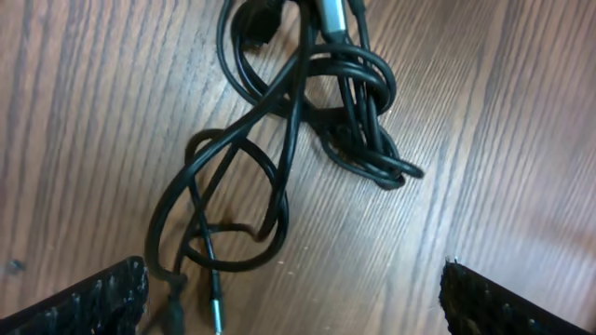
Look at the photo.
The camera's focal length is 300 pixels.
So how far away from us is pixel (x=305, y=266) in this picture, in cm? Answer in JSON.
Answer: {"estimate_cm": 21.4}
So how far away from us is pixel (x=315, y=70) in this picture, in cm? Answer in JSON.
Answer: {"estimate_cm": 12.7}
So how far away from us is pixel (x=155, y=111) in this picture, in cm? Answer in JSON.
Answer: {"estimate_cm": 18.8}
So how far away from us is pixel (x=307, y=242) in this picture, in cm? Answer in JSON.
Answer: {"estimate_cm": 21.2}
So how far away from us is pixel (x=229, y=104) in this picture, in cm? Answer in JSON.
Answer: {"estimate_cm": 19.4}
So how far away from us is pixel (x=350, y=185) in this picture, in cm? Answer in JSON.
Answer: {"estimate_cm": 21.3}
